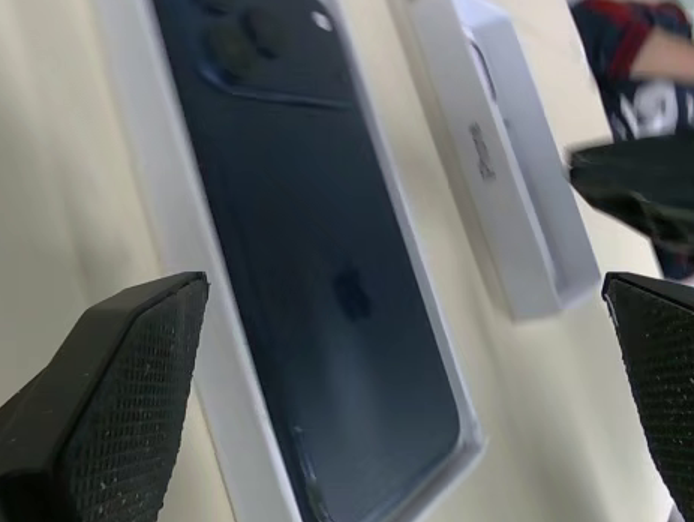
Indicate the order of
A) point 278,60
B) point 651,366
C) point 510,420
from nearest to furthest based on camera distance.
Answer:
point 651,366, point 278,60, point 510,420

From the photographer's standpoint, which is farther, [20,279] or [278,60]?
[278,60]

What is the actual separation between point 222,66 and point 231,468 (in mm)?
101

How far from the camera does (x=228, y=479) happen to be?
5.53 inches

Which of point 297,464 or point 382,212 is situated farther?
point 382,212

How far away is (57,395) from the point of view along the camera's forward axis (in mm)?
63

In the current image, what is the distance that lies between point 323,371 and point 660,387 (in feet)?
0.278

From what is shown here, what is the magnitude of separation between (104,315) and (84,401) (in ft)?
0.054

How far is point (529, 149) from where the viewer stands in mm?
377

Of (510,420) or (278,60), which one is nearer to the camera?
(278,60)

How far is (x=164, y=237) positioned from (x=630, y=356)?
104mm

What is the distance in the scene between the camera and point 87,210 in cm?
13.8

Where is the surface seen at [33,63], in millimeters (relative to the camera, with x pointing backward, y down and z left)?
(-137, -47, 74)

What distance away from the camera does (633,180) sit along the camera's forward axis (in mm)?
150

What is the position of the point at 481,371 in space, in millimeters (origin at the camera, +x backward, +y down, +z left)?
(-276, 51, -63)

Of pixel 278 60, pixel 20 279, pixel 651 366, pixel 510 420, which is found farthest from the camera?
pixel 510 420

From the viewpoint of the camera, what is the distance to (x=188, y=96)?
5.58 inches

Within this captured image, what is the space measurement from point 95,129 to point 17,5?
0.109ft

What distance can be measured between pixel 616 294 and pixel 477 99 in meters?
0.227

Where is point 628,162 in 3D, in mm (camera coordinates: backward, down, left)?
(-150, -25, -73)

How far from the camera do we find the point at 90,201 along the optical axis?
0.457 feet

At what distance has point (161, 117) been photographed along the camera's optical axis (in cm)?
13.7

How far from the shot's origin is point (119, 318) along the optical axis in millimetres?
74
